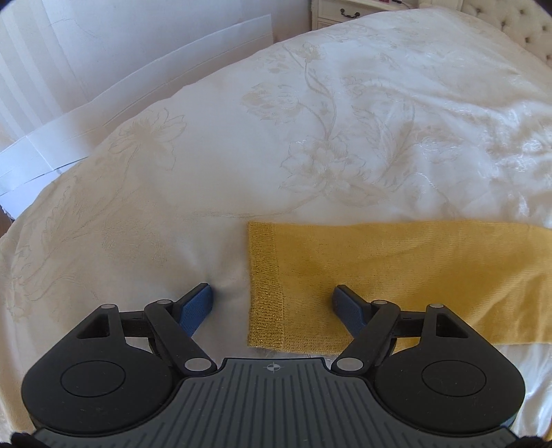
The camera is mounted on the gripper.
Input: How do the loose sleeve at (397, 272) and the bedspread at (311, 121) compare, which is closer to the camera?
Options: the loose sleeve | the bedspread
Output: the loose sleeve
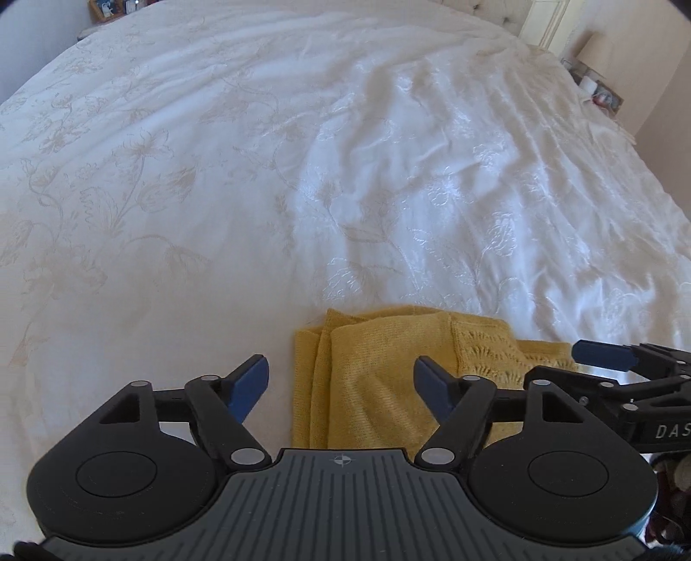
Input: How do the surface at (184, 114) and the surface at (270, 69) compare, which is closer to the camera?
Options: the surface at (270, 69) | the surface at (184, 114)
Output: the surface at (184, 114)
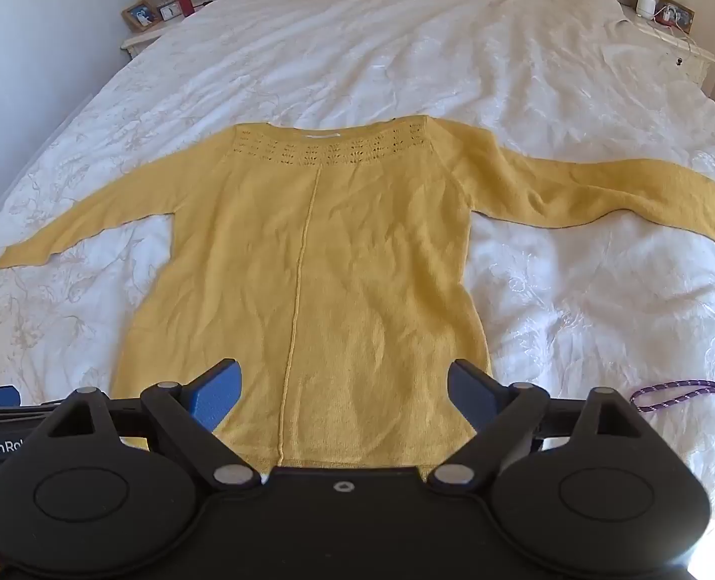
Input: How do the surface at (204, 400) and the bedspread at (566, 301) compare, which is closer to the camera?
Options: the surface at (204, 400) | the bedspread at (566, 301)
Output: the surface at (204, 400)
